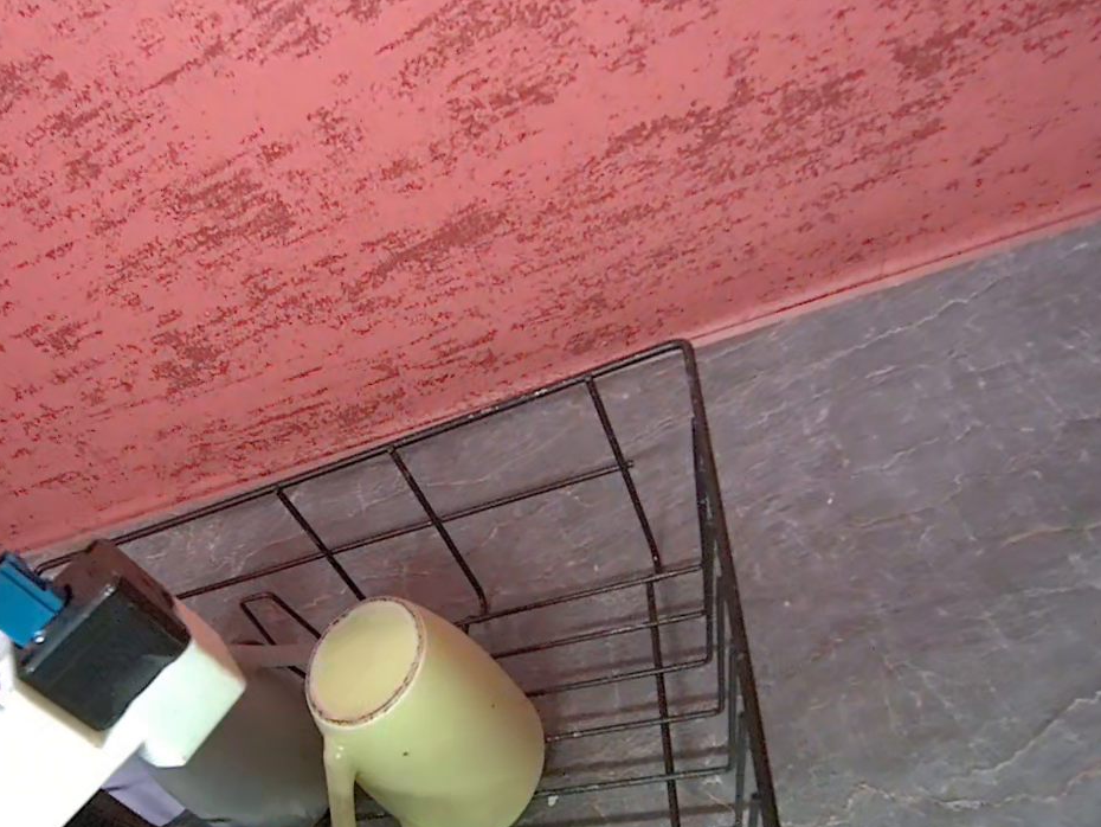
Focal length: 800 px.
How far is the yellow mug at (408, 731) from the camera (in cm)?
33.9
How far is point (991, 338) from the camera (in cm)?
43.8
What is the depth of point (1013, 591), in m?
0.359
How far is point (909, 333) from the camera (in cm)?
46.4
